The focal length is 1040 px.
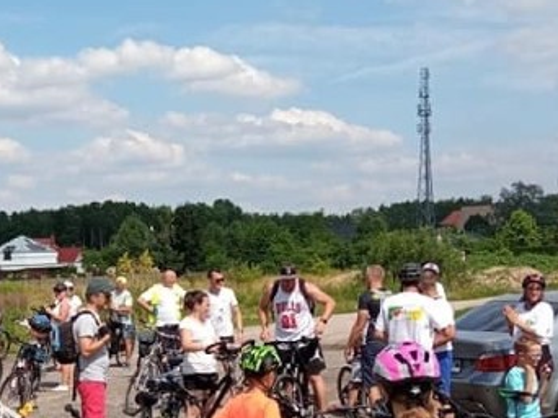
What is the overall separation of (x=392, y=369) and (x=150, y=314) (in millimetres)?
10686

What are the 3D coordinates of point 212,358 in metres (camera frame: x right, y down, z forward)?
(-0.65, 1.47, 10.15)

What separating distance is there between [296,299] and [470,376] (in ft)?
6.58

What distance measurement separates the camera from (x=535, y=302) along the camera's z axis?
10877 millimetres

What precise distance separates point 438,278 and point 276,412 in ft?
19.8

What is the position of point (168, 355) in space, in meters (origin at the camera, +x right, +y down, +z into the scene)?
(-1.35, 1.79, 12.65)

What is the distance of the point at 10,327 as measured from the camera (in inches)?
898

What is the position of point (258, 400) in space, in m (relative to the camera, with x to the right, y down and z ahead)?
(-0.12, 1.12, 6.04)

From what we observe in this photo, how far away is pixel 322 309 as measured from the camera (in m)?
12.9

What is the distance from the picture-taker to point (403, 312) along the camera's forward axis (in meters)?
9.92

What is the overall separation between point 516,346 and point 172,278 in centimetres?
551

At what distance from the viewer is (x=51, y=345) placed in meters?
16.6

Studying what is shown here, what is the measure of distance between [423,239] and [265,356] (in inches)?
1689

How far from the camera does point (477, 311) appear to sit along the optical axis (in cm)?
1255

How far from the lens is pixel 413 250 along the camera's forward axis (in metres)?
47.0

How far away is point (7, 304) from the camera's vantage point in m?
30.6

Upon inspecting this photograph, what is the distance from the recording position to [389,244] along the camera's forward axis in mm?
48269

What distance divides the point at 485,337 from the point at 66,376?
713 cm
